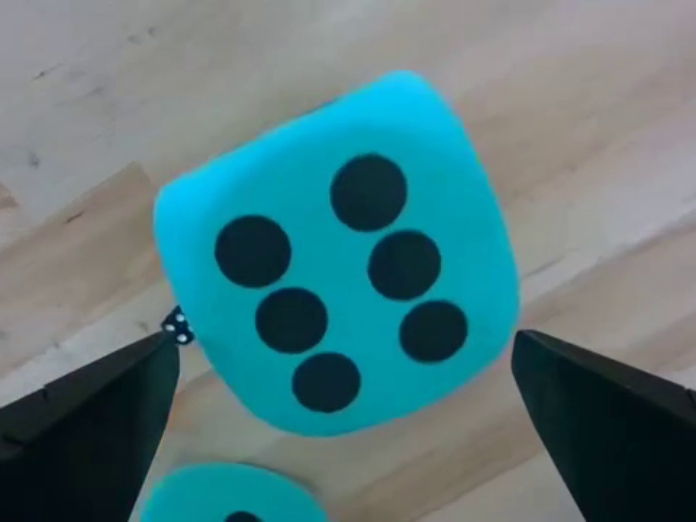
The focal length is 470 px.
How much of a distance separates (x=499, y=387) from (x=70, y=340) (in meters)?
0.189

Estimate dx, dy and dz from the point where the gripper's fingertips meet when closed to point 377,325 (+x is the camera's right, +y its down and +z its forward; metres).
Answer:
(0.007, -0.004, 0.005)

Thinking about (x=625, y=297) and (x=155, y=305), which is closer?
(x=155, y=305)

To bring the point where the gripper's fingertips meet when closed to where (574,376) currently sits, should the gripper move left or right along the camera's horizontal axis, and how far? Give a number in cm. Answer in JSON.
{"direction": "right", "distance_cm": 4.1}

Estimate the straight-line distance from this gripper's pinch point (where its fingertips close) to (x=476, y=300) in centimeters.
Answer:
3.3

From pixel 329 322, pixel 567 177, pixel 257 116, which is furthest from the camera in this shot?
pixel 567 177

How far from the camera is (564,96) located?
0.614ft

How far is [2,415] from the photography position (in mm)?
61

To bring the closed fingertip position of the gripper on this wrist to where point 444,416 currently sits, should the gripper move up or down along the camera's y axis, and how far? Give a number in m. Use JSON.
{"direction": "down", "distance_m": 0.052}

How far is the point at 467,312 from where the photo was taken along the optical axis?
0.117m

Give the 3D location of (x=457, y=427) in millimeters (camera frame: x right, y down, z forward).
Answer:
(50, 77, 222)

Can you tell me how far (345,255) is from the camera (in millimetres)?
108

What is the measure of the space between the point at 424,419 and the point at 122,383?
16.9 cm

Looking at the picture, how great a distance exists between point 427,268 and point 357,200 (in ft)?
0.076

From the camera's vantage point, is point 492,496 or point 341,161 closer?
point 341,161

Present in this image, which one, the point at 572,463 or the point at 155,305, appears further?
the point at 155,305

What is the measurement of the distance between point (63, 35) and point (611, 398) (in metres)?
0.191

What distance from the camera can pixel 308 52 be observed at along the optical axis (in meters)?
0.169

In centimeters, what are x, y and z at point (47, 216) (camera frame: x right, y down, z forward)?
(-11.7, -1.7, 17.1)

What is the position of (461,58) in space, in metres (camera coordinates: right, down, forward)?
(0.042, -0.075, 0.178)

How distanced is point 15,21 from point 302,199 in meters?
0.135

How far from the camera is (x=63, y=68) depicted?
0.158 meters

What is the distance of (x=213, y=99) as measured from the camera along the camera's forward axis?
0.169m

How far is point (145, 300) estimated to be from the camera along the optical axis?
186mm

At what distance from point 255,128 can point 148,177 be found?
0.045m

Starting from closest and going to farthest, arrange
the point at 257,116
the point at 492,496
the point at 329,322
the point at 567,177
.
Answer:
the point at 329,322 < the point at 257,116 < the point at 567,177 < the point at 492,496

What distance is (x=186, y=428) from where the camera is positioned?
0.204 metres
